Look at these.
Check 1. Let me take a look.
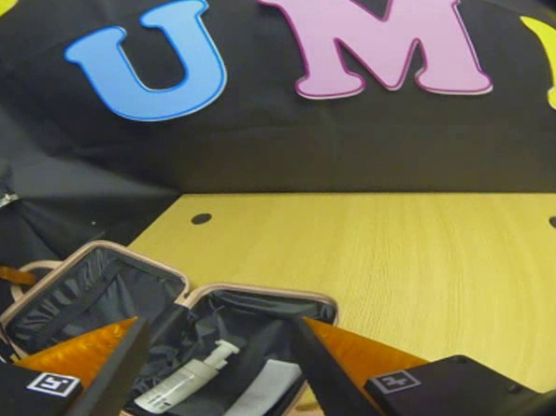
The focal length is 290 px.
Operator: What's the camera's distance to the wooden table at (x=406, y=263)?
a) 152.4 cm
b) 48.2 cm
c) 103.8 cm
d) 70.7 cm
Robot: b
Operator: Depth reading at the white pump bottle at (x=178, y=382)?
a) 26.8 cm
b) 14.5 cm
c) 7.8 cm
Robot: a
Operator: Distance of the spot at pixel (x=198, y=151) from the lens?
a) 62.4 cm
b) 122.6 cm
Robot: a
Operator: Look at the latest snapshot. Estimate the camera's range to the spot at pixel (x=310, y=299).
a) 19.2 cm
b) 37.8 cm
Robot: b
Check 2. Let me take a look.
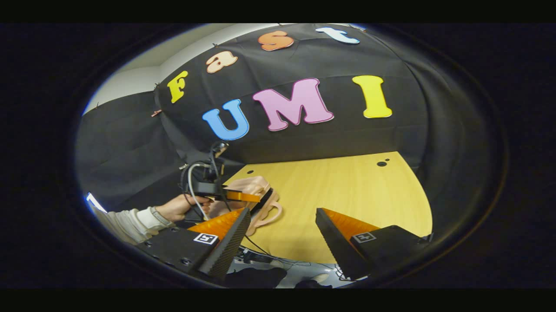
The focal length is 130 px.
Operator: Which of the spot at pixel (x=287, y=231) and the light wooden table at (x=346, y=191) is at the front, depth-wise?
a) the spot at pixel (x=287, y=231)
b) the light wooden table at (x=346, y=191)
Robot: a
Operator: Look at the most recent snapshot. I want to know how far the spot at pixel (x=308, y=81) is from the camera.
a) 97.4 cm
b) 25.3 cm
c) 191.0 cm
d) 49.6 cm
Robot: d
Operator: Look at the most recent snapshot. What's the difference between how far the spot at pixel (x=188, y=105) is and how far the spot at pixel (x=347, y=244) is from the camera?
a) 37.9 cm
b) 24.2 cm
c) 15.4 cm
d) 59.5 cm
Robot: d
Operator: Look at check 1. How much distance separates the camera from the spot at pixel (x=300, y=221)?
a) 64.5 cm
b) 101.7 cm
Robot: a
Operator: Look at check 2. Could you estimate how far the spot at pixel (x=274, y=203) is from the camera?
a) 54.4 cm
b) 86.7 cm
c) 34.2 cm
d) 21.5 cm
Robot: a
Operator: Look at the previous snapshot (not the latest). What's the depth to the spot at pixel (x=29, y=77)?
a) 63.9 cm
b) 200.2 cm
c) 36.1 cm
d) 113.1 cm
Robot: c
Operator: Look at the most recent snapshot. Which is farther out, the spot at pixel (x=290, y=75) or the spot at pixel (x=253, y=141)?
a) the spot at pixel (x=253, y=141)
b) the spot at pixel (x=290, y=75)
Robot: a
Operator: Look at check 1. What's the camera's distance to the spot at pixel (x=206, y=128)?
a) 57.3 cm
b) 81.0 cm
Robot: a
